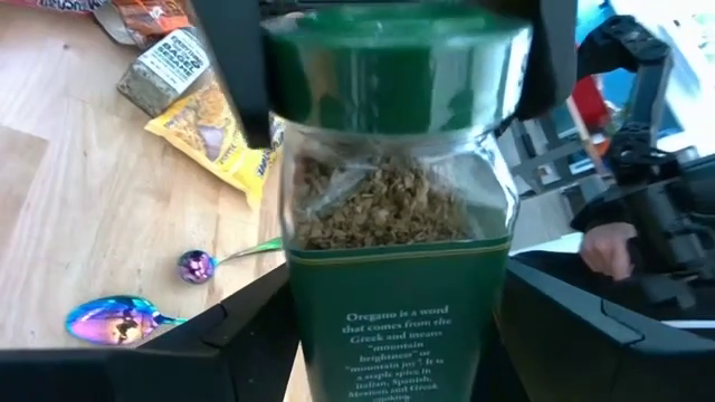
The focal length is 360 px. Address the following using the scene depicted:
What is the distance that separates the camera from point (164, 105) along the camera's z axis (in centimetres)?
32.9

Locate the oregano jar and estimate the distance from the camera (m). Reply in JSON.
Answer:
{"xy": [390, 223], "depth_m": 0.068}

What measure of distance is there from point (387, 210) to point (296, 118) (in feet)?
0.075

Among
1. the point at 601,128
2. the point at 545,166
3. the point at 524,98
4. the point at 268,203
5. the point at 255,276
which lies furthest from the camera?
the point at 545,166

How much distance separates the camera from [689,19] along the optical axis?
367.3 centimetres

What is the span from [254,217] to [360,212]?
34.3 cm

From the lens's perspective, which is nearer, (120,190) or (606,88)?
(120,190)

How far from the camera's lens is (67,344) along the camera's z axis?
23.9 cm

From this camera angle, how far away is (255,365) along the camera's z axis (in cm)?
6.9

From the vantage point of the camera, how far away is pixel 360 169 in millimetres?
66

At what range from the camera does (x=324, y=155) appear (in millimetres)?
66

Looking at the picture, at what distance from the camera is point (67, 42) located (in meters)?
0.307

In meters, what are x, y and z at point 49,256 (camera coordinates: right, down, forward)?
(-0.216, 0.036, 0.248)

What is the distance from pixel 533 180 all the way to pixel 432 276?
389.8 cm

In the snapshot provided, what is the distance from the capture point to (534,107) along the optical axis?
6.5cm

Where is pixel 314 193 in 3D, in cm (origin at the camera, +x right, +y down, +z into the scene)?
(-0.9, -0.2, 6.8)

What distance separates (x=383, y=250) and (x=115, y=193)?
30.4 centimetres

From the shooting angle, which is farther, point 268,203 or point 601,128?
point 601,128
